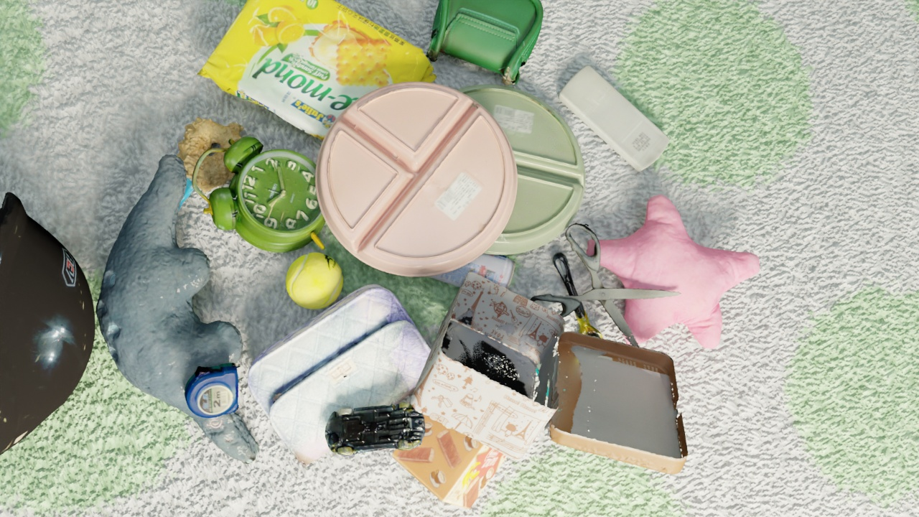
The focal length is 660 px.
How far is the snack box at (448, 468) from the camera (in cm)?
72.2
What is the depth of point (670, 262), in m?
0.756
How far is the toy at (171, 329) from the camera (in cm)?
72.5
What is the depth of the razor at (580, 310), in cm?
80.4
